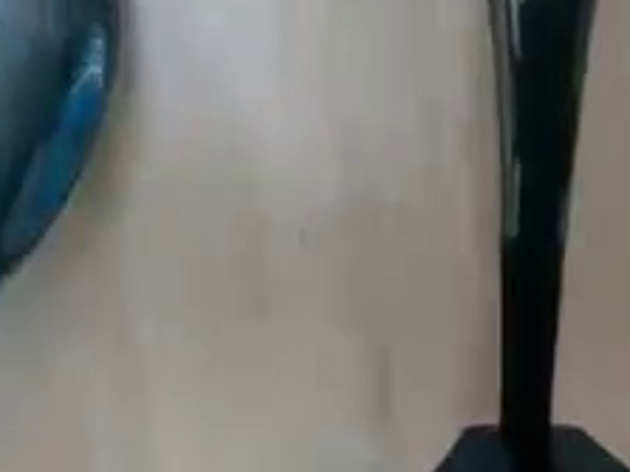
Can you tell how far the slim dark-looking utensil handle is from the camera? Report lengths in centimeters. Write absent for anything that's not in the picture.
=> 12.0
